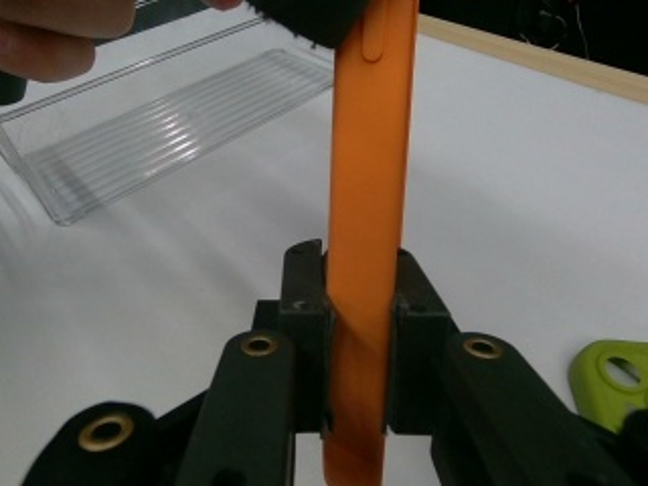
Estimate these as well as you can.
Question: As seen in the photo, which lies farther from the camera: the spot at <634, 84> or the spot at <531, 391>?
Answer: spot at <634, 84>

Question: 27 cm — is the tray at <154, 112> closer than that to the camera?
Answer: nope

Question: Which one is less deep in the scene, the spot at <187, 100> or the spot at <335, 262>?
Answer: spot at <335, 262>

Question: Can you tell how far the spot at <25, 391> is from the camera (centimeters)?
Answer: 18.4

